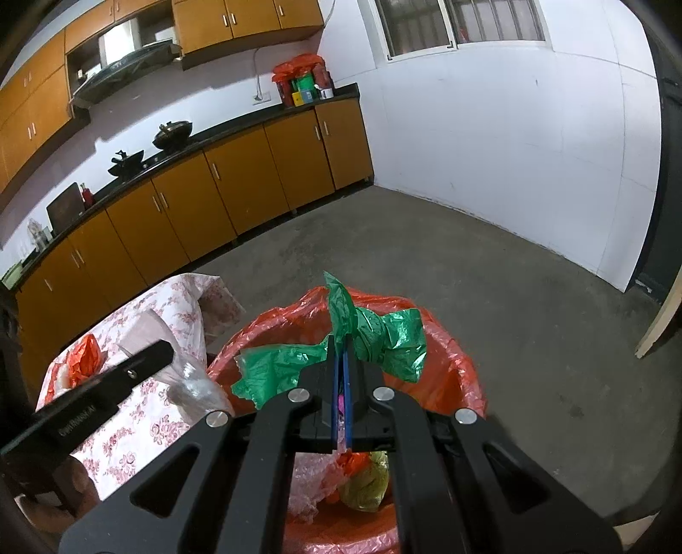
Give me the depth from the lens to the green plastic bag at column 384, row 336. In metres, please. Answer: The camera is 0.138 metres from the green plastic bag at column 384, row 336.
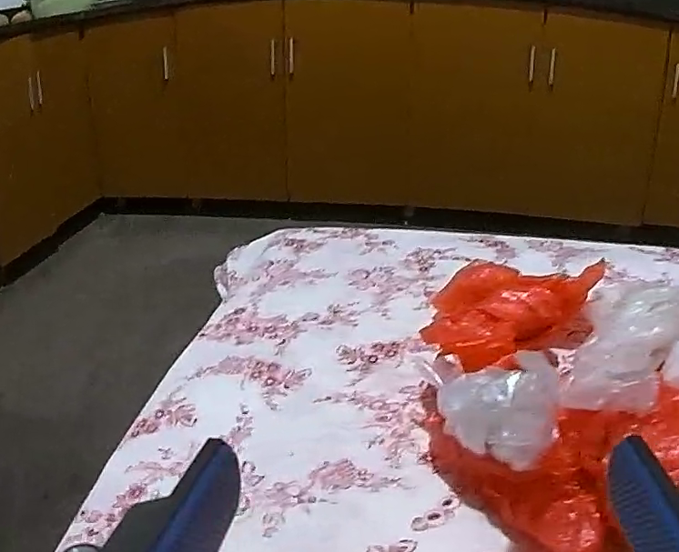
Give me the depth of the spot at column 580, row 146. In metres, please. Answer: The camera is 1.503 metres from the spot at column 580, row 146.
